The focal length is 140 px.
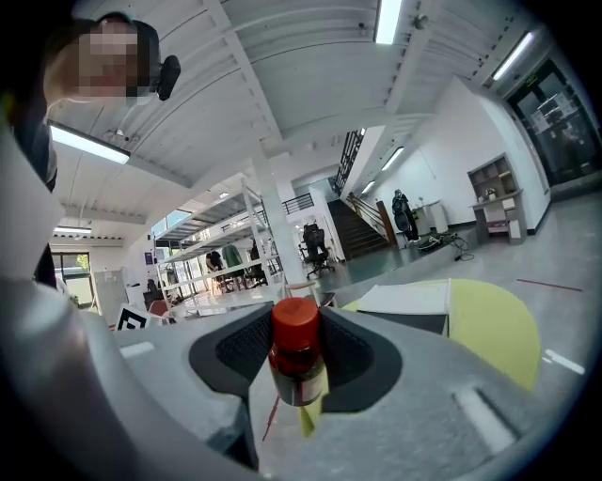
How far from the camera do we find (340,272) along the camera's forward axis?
106.26 inches

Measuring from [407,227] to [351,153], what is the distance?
10.453 ft

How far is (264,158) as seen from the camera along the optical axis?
2.076 metres

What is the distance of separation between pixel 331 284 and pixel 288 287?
3.622 ft

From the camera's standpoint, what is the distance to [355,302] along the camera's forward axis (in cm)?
55.6

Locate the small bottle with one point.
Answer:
(296, 363)

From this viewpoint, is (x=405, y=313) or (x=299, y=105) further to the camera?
(x=299, y=105)

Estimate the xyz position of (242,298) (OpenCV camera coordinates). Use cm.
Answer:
(-73.2, 79.7, 171.0)

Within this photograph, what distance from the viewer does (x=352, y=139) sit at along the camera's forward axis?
385.7cm

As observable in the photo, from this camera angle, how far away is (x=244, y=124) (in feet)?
5.421

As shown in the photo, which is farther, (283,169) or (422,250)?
(283,169)

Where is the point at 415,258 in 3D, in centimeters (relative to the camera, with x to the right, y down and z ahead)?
(182.4, 33.3, 184.1)

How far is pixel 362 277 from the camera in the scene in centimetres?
200.9

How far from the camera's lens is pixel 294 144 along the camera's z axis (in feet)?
6.765

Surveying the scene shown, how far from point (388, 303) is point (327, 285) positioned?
6.644 ft

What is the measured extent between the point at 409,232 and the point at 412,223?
0.240m

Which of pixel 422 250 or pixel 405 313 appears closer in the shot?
pixel 405 313

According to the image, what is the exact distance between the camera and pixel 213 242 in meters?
1.732
